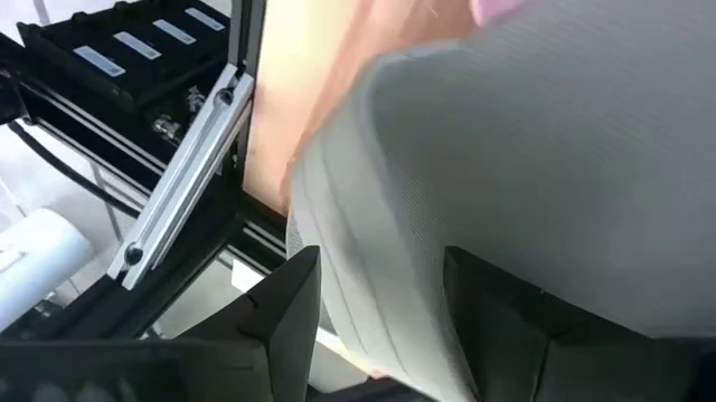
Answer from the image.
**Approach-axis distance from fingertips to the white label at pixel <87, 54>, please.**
224 mm.

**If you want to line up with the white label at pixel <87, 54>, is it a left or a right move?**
Left.

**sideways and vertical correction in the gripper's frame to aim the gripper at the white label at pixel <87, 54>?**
Left 232 mm, up 65 mm.

